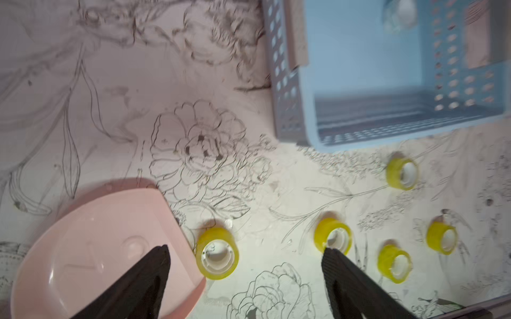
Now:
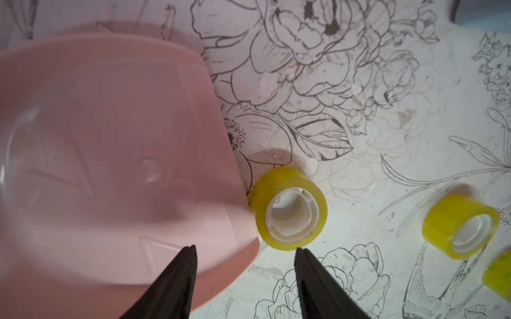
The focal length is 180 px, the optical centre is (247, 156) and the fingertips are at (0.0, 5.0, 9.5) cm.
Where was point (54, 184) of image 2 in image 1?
[78, 270]
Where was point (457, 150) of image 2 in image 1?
[313, 194]
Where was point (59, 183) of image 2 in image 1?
[80, 269]
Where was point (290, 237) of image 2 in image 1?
[221, 270]
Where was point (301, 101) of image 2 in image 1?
[213, 192]
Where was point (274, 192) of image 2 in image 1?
[205, 245]
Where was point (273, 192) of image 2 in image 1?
[205, 245]
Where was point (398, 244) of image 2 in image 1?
[303, 259]
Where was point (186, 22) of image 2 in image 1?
[147, 173]
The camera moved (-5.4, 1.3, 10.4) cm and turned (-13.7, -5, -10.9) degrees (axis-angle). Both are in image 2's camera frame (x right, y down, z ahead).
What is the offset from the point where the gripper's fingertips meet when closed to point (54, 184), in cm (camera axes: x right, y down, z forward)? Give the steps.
Same point in image 1: (78, 270)
Lens distortion: small
With the camera's turn undone = (78, 270) rotated by (13.7, 5, 10.9) degrees = (107, 185)
Disparity in x = 107 - 54 = 53 px
Pixels from centre = 107 - 247 = -140 px
Depth = (focal length · move right - pixels from centre · move ahead) / disparity = (180 · (-5.4) - (-140) · 10.4) / 53 = (-972 - (-1456)) / 53 = 484 / 53 = 9.1 cm
Right of the camera = (x - centre x) · depth / focal length = (54 - 247) · 9.1 / 180 = -9.8 cm
Down from the camera = (y - centre y) · depth / focal length = (184 - 156) · 9.1 / 180 = 1.4 cm
From the fingertips = (right, down, depth) - fingertips = (-9.8, 1.4, 9.1) - (0.0, 5.0, 9.5) = (-9.8, -3.6, -0.4) cm
Would closing now pinch that exact spot? no
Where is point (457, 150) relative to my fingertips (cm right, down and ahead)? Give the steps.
Same point in image 1: (313, 194)
Lens distortion: small
With the camera's turn undone = (313, 194) rotated by (13.7, 5, 10.9) degrees = (325, 164)
Disparity in x = 325 - 457 = -132 px
Pixels from centre = 325 - 247 = 78 px
Depth = (focal length · move right - pixels from centre · move ahead) / disparity = (180 · (-5.4) - 78 · 10.4) / (-132) = (-972 - 811.2) / (-132) = -1783.2 / (-132) = 13.5 cm
Right of the camera ≈ 15.9 cm
Down from the camera ≈ -0.5 cm
From the fingertips = (right, down, depth) - fingertips = (15.9, -0.5, 13.5) - (0.0, 5.0, 9.5) = (15.9, -5.5, 4.0) cm
Would closing now pinch that exact spot? no
